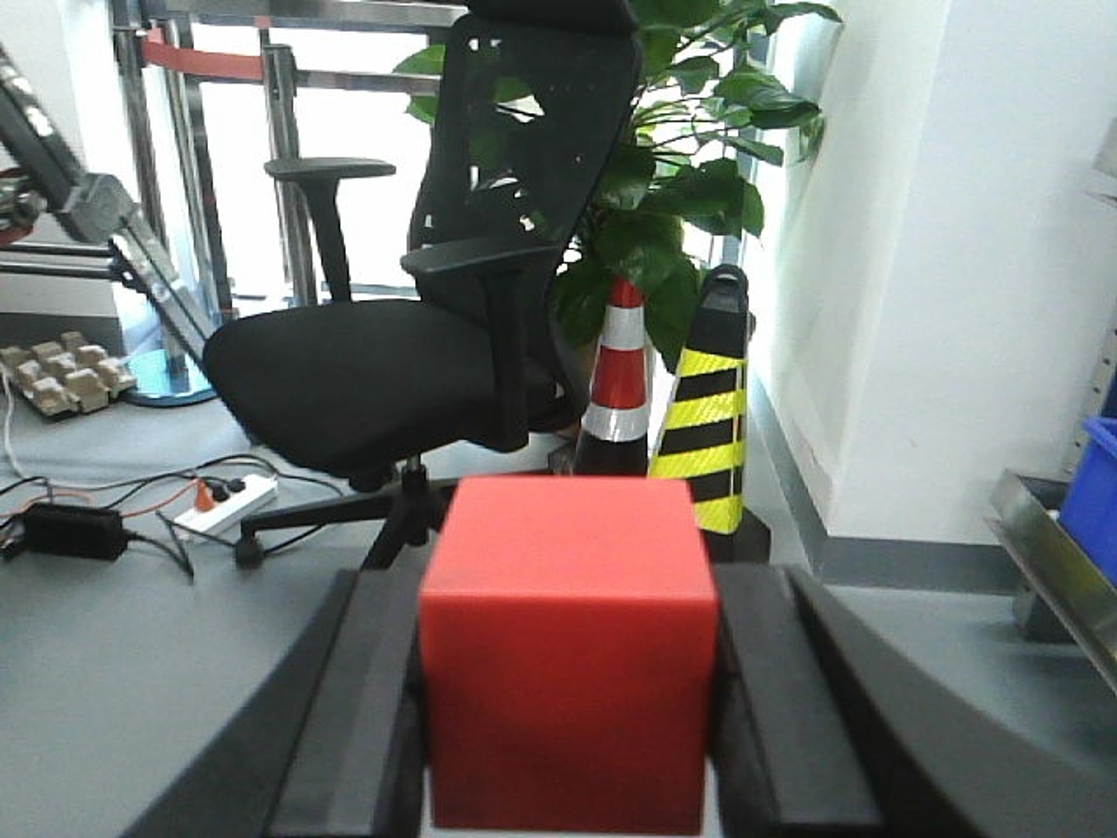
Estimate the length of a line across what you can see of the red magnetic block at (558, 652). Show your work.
True size ≈ 3.0 cm
Opposite edges: (421, 648), (713, 657)
Size in pixels = √((713 − 421)² + (657 − 648)²) = 292 px
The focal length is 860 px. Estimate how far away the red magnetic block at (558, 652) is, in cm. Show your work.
Distance = focal length × true size / size in pixels = 860 × 3.0 / 292 = 8.8 cm
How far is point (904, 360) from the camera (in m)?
1.43
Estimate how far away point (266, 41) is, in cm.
211.3
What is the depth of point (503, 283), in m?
1.19
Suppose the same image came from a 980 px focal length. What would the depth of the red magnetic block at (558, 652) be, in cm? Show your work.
Distance = focal length × true size / size in pixels = 980 × 3.0 / 292 = 10.1 cm
